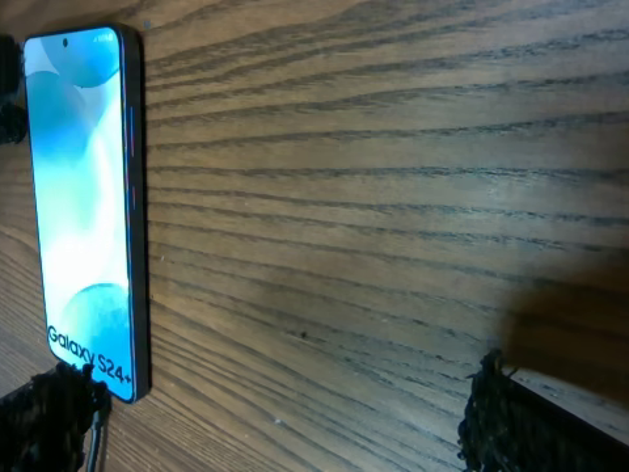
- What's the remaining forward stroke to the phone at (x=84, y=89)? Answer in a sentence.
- The forward offset of the phone from the gripper's fingertips along the approach axis is 10.3cm.
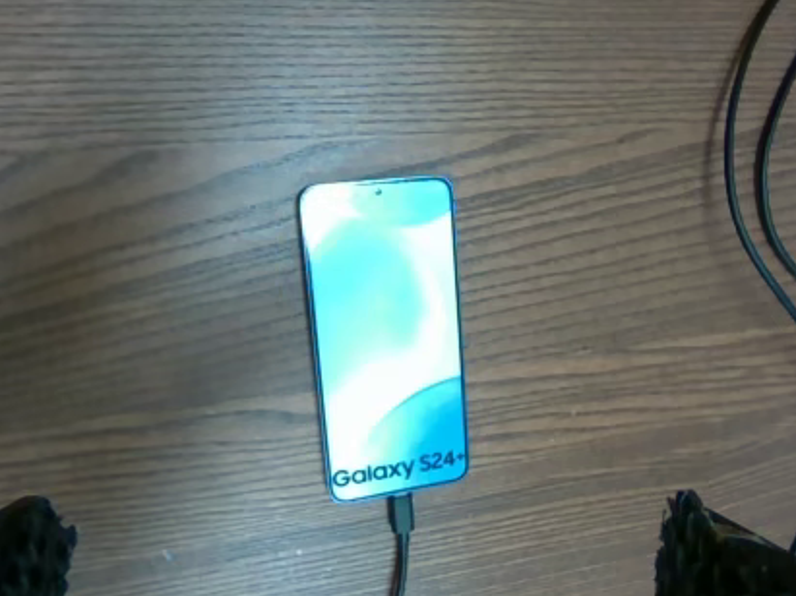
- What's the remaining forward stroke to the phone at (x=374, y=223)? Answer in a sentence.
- The forward offset of the phone from the gripper's fingertips along the approach axis is 21.7cm.
